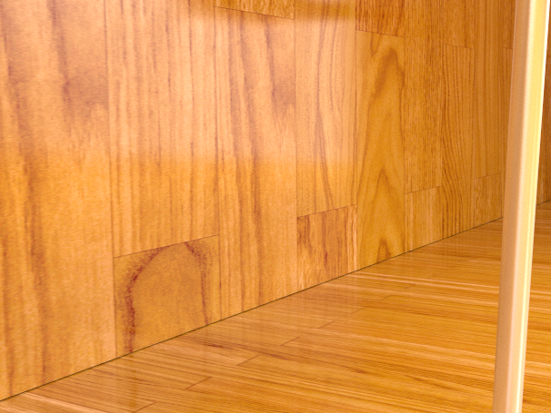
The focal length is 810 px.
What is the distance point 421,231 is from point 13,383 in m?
0.61

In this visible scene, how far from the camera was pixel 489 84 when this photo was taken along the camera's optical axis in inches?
46.5

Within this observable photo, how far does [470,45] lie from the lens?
111 centimetres

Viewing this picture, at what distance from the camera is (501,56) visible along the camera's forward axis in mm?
1218

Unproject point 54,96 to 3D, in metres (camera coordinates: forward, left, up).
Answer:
(0.52, 0.14, 0.07)

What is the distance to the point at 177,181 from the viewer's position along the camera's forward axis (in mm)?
624

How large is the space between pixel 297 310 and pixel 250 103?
18cm

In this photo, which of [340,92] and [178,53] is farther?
[340,92]

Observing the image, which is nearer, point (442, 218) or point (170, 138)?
point (170, 138)

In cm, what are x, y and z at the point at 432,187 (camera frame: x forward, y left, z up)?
(102, -20, 2)

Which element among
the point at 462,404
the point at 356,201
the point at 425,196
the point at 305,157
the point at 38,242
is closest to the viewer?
the point at 462,404

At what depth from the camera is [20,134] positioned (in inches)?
19.9

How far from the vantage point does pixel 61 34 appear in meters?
0.53

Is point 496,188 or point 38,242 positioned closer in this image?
point 38,242

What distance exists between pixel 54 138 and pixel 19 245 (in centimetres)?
7

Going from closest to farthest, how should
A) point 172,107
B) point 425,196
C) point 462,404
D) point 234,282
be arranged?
point 462,404 < point 172,107 < point 234,282 < point 425,196

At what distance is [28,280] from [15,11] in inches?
6.5

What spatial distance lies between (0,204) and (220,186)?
8.2 inches

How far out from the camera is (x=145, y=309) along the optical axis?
1.98ft

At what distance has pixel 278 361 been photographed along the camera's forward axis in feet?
1.85

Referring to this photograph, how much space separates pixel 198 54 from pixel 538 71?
389 millimetres

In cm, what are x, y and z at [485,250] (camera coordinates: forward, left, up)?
(97, -26, -5)

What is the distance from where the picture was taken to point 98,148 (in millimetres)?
557
